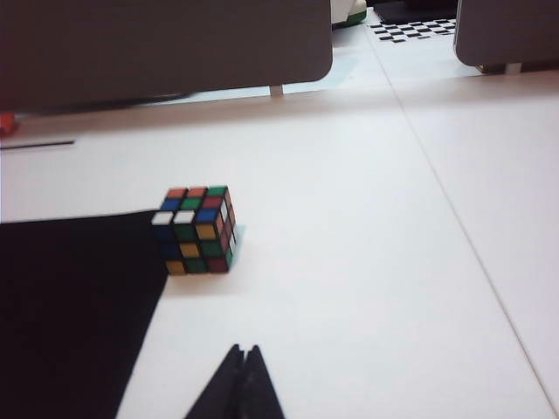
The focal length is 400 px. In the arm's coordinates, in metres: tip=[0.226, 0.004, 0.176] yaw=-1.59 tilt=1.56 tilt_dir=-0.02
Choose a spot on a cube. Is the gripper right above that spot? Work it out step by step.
Cube: at (196, 230)
Going straight down, the gripper lands: below the image
Error right in the image ≈ -0.080 m
Error up in the image ≈ 0.208 m
Image right, in the arm's axes = (cos(yaw), sin(yaw)) = (cos(-1.59), sin(-1.59)) = (-0.019, -1.000)
Image up, in the arm's axes = (-sin(yaw), cos(yaw)) = (1.000, -0.019)
Move = error right × image right + error up × image up = -0.080 × (-0.019, -1.000) + 0.208 × (1.000, -0.019) = (0.210, 0.076) m
Goal = tip + move = (0.226, 0.004) + (0.210, 0.076) = (0.436, 0.080) m
Length of the move = √(0.210² + 0.076²) = 0.223 m
Lined up (within 0.02 m)? 0.223 ≥ 0.02, so no
